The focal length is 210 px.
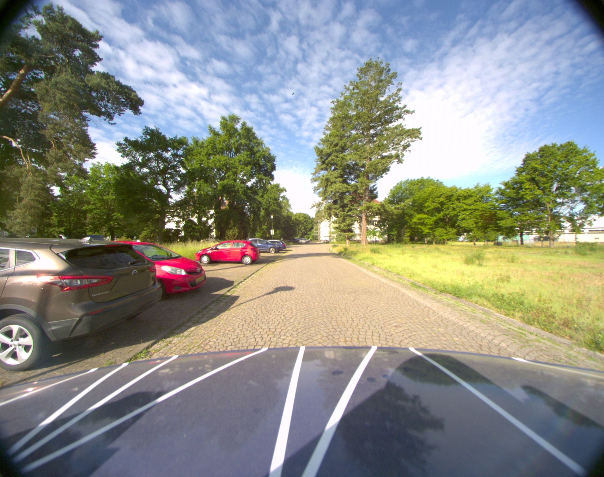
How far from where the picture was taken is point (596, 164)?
20.4 meters

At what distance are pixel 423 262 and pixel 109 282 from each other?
48.9ft

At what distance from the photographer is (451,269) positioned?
9.98 metres

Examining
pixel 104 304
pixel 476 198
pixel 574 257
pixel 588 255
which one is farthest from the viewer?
pixel 476 198

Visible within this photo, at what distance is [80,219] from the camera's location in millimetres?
40316

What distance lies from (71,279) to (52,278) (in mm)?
165

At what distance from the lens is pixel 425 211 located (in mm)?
38928

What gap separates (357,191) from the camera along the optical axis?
120ft

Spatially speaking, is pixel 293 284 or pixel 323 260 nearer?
pixel 293 284

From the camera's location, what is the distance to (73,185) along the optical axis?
1556 inches

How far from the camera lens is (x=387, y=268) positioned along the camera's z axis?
34.9ft

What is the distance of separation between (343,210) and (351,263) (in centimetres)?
2200

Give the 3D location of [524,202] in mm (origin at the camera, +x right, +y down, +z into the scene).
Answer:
(27157, -4734, 26051)

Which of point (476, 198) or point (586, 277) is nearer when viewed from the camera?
point (586, 277)

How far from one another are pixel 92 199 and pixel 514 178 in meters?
66.1

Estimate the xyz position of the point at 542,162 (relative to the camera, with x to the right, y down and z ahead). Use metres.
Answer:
(24.72, -8.06, 21.93)

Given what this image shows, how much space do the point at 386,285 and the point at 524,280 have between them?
196 inches

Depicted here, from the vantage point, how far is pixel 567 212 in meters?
22.2

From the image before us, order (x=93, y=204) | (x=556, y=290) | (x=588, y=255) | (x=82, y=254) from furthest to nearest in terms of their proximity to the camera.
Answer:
1. (x=93, y=204)
2. (x=588, y=255)
3. (x=556, y=290)
4. (x=82, y=254)

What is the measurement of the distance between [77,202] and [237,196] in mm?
30439

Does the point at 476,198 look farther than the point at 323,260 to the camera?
Yes

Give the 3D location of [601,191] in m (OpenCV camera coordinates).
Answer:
(27.00, -4.45, 19.20)

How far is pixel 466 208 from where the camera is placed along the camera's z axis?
32.7 m
